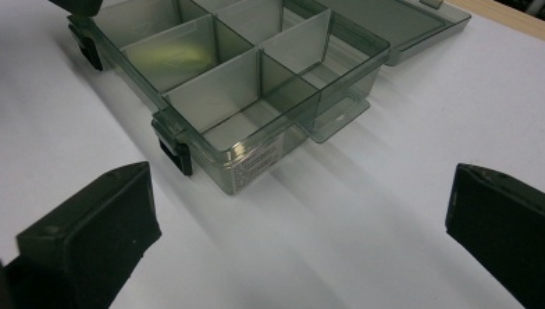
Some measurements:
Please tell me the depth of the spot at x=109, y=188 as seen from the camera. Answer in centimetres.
The camera is 7.3 cm from the spot at x=109, y=188.
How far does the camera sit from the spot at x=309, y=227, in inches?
Its depth is about 6.1 in.
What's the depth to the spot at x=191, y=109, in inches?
About 6.7 in from the camera.
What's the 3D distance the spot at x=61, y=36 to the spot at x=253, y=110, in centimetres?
Roughly 17.8 cm.
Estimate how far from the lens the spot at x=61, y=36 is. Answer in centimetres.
Looks like 24.6 cm.
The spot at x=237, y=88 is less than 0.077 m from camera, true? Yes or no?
No
